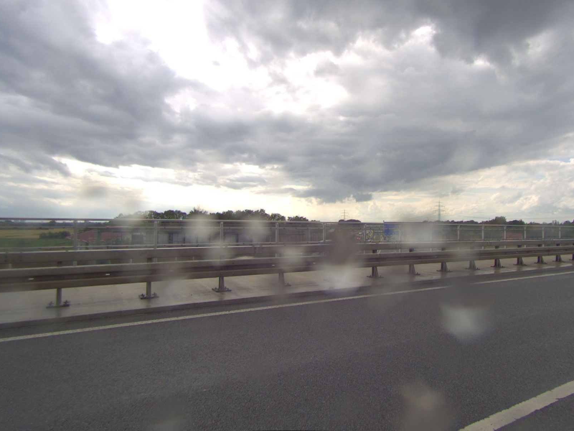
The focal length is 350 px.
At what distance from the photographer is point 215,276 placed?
696 centimetres

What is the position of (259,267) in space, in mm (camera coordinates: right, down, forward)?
(-533, 975, 6951)

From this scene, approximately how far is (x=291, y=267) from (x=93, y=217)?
198 inches

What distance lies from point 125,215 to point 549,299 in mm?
9518

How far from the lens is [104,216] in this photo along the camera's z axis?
875 cm

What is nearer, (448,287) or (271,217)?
(448,287)

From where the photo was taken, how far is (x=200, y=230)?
4182 cm

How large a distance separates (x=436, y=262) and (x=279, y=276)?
21.2ft

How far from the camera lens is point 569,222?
20.5 metres

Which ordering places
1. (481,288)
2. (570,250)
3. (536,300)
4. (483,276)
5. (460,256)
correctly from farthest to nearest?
(570,250), (460,256), (483,276), (481,288), (536,300)

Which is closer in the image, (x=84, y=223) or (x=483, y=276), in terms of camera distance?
(x=84, y=223)

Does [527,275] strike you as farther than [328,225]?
No

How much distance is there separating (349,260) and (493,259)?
20.9 feet

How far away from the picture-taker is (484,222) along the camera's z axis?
1645 centimetres

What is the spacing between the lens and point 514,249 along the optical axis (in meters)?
11.6

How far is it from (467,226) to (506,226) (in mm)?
3308

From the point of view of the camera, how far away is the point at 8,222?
25.9 ft

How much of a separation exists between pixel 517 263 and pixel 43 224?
531 inches

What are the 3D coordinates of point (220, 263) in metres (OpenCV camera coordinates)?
(-1.24, 0.86, 6.60)

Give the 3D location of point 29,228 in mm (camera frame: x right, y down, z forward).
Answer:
(-5754, 277, 7987)

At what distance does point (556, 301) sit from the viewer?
21.3ft

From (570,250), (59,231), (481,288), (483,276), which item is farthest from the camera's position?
(570,250)

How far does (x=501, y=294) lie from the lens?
23.1ft
